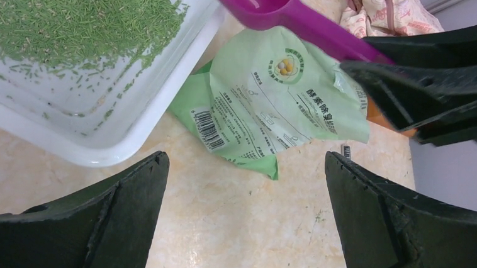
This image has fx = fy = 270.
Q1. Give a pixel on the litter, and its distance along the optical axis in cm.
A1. column 70, row 16, 36.4 centimetres

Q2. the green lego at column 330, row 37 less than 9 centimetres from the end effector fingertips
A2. This photo doesn't show any green lego.

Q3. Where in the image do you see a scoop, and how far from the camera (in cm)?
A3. column 270, row 1, 26.3 centimetres

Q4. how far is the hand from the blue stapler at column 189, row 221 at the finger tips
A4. I don't see a blue stapler.

